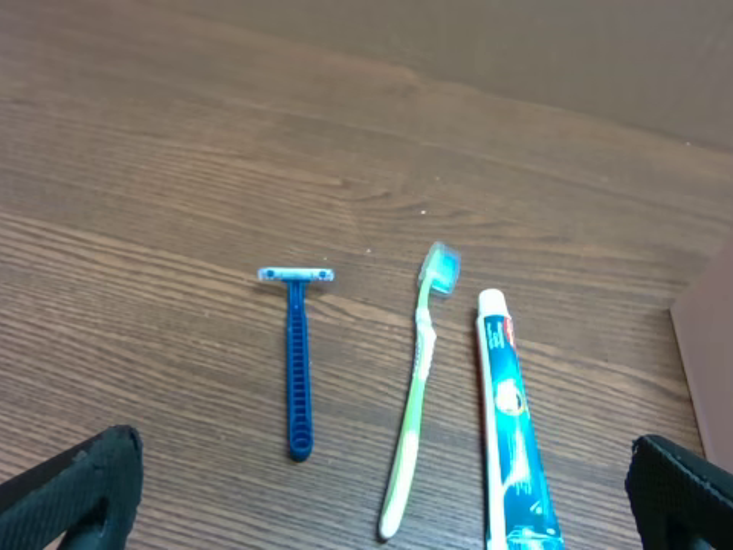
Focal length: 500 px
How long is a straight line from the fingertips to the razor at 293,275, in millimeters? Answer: The razor at 293,275 is 207 millimeters away.
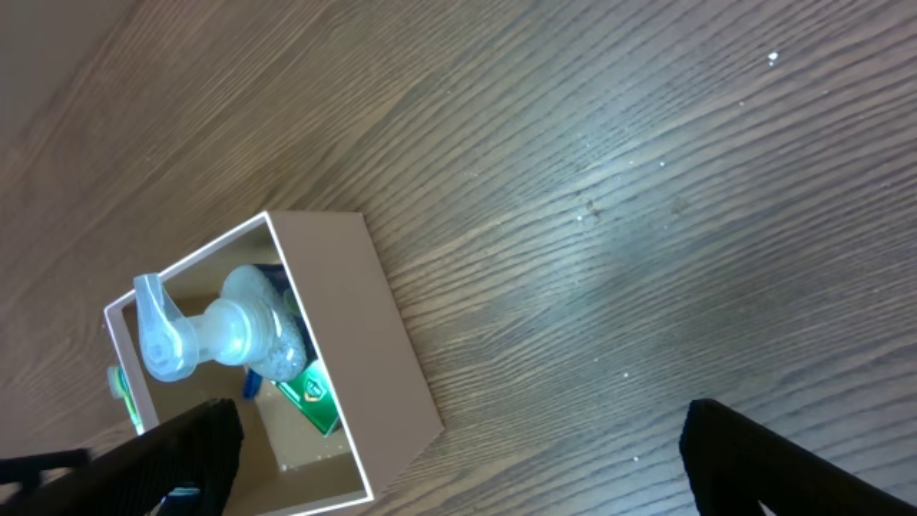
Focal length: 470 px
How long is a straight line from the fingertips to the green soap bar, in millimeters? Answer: The green soap bar is 313 millimeters away.
